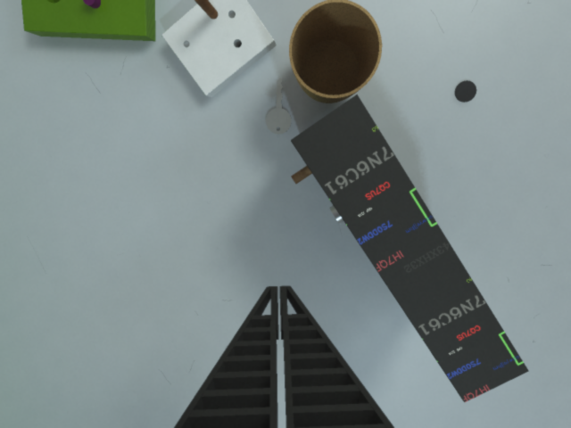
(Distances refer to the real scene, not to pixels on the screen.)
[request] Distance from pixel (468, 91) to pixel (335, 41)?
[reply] 6 inches
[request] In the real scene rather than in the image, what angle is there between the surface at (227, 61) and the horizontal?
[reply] 0°
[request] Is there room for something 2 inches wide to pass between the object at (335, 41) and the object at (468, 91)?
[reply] yes
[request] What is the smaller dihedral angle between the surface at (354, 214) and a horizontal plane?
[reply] 0°
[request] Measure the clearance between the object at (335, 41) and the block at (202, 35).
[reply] 1 inch
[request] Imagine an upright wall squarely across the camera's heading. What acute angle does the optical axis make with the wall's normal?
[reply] 77°
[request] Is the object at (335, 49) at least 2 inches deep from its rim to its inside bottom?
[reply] yes
